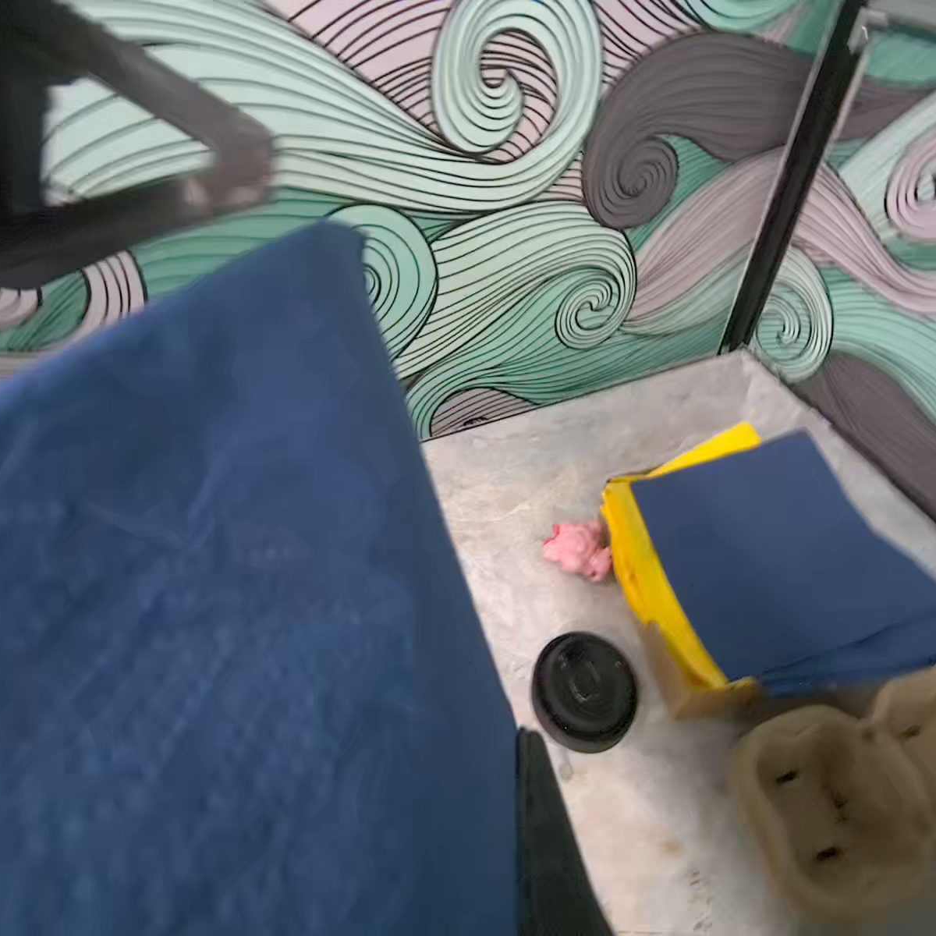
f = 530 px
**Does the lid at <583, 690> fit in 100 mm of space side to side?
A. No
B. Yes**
B

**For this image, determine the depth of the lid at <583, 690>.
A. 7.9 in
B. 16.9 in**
B

